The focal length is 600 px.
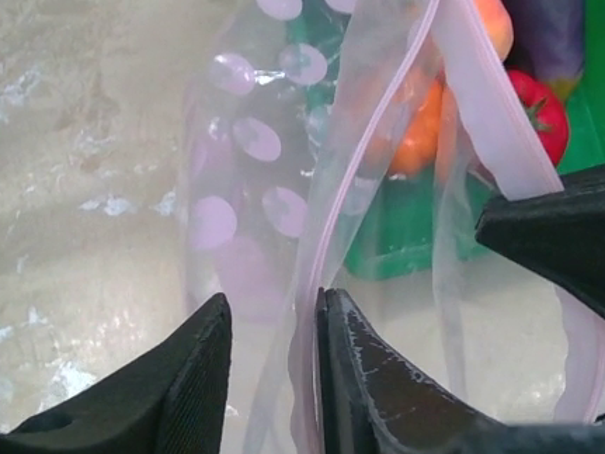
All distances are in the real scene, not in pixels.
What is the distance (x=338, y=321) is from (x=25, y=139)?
38.2 centimetres

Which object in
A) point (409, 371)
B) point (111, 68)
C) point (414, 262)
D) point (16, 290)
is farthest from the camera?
point (111, 68)

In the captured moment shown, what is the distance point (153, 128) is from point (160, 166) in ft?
0.096

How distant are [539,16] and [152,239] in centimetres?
31.9

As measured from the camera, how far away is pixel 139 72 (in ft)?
1.463

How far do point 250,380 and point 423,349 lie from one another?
4.95 inches

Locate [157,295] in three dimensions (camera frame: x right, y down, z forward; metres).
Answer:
(-0.101, 0.048, 0.427)

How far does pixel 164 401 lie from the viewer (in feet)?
0.264

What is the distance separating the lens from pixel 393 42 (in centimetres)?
15.7

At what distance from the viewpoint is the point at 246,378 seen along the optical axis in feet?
1.389

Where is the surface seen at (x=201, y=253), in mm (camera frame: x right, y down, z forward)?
(-70, 18, 420)

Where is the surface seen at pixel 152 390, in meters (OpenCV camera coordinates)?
(-0.021, 0.022, 0.084)

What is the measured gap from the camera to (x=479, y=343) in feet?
1.458

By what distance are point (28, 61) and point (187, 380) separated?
1.378 feet

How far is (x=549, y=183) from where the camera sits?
0.529 ft

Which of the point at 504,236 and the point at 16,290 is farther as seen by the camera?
the point at 16,290

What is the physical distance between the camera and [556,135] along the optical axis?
40.1cm

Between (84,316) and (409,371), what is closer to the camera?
(409,371)

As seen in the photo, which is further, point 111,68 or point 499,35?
point 111,68

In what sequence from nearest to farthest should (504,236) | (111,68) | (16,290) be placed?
(504,236)
(16,290)
(111,68)

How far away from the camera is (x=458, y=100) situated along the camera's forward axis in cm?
15.8

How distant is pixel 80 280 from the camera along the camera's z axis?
1.387 ft

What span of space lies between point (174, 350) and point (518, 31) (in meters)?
0.407
